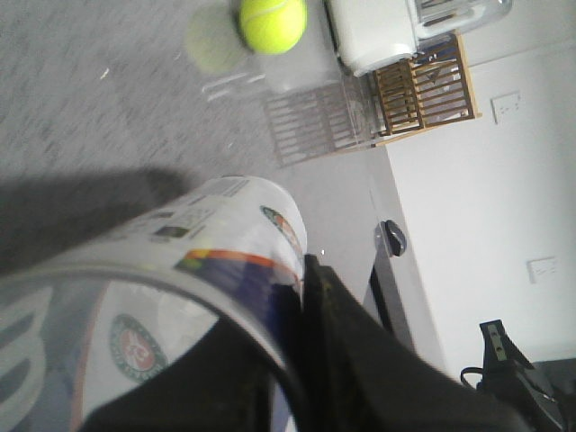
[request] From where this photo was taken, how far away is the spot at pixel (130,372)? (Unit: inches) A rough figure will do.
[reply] 6
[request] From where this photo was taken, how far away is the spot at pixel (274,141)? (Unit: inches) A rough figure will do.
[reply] 18
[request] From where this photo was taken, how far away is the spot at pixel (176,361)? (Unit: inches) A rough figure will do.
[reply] 3
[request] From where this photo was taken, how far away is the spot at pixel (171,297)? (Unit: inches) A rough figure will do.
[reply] 6
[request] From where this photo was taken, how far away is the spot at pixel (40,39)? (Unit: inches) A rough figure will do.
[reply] 8
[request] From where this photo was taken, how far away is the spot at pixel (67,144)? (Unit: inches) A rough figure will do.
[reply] 8
